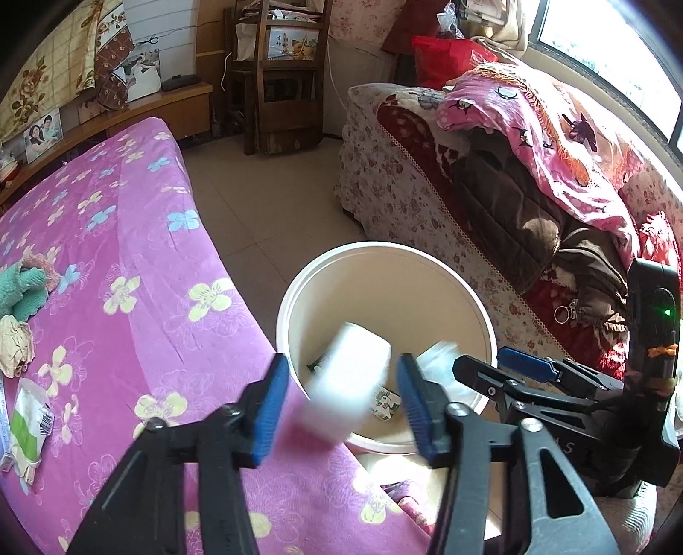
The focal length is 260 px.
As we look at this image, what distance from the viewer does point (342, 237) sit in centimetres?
87.7

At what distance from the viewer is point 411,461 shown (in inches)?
19.40

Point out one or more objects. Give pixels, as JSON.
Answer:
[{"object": "white foam block", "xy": [348, 387]}]

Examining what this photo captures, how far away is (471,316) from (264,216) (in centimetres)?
79.1

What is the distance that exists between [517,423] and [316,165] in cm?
129.1

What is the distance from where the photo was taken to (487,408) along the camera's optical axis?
1.941ft

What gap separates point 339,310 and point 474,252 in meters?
0.326

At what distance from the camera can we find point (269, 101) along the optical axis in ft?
3.314

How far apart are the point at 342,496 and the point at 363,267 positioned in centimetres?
29.3

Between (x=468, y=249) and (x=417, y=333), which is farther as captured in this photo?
(x=468, y=249)

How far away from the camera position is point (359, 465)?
12.7 cm

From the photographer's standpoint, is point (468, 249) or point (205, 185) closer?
point (468, 249)

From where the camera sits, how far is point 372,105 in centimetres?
55.0

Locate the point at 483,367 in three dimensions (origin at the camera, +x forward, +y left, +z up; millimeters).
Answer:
(143, -89, -46)

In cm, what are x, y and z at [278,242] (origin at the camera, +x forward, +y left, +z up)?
(82.7, 20.3, 16.6)

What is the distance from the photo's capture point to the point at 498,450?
61mm

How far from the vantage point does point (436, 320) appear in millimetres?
386

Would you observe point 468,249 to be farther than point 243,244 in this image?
No
